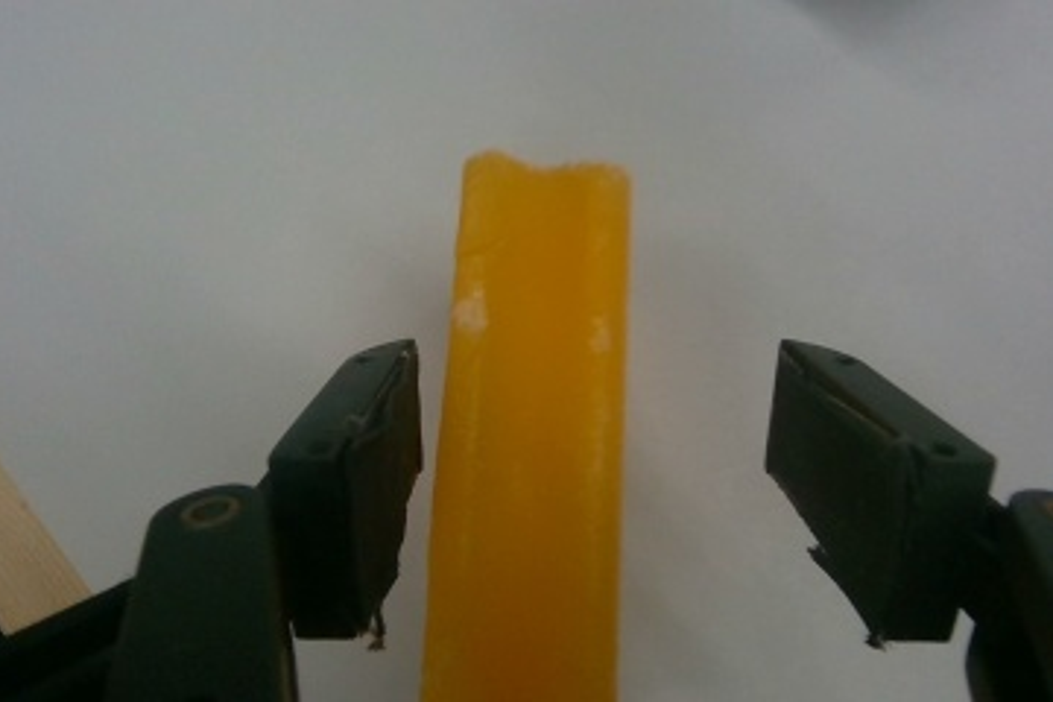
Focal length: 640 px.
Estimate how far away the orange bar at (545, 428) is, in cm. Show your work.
Actual size ≈ 2.8 cm
Opposite edges: (441, 426), (622, 431)
Size in pixels = √((622 - 441)² + (431 - 426)²) = 181 px
Depth = focal length · actual size / size in pixels = 640 · 2.8 / 181 = 9.9 cm
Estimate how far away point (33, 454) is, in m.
0.157
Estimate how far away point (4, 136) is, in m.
0.173
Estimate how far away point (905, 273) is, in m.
0.172
